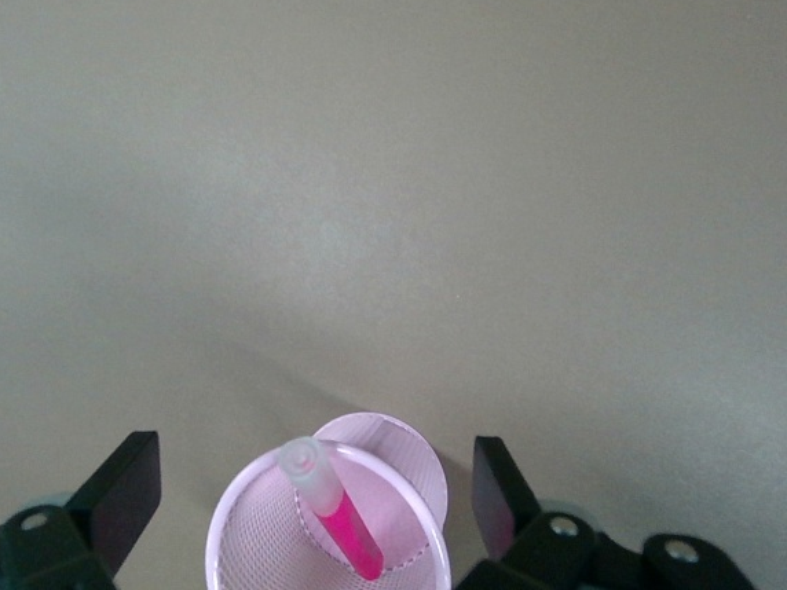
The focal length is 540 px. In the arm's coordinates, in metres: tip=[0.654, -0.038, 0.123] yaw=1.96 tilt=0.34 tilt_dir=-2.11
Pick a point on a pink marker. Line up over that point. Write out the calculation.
Pink marker: pixel (306, 465)
Going straight down, the gripper lands at: (339, 452)
Error right in the image: about -0.008 m
Error up in the image: about -0.002 m
Image right, in the arm's axes = (cos(yaw), sin(yaw)) = (cos(1.96), sin(1.96)) = (-0.379, 0.925)
Image up, in the arm's axes = (-sin(yaw), cos(yaw)) = (-0.925, -0.379)
Move = error right * image right + error up * image up = -0.008 * (-0.379, 0.925) + (-0.002) * (-0.925, -0.379) = (0.005, -0.007) m
Goal = tip + move = (0.654, -0.038) + (0.005, -0.007) = (0.659, -0.045) m
Length of the move = sqrt(0.005^2 + (-0.007)^2) = 0.009 m
Lined up already (within 0.02 m)? 0.009 < 0.02, so yes
